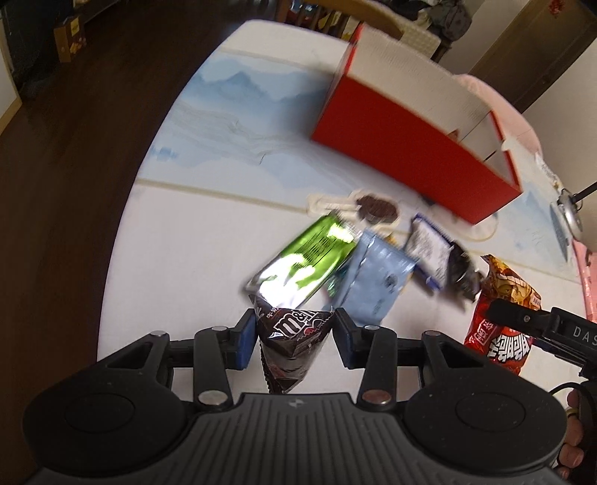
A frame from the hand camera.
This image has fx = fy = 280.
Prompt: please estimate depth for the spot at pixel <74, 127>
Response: ~1009 mm

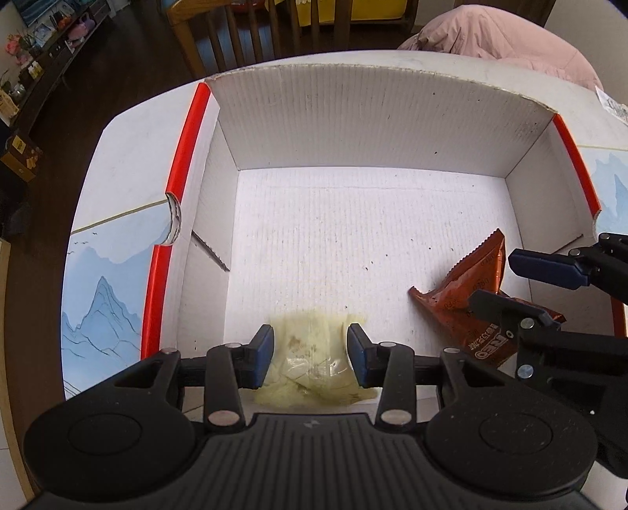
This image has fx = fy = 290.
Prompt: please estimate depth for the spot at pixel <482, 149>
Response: ~218 mm

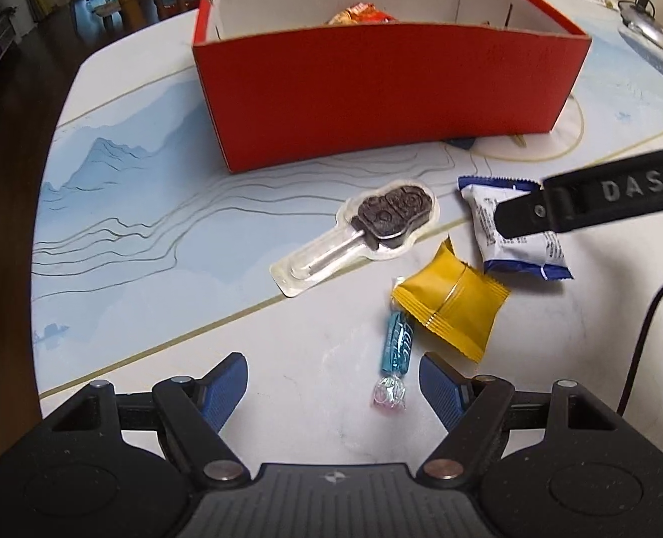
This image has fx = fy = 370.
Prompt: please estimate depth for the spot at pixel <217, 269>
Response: ~224 mm

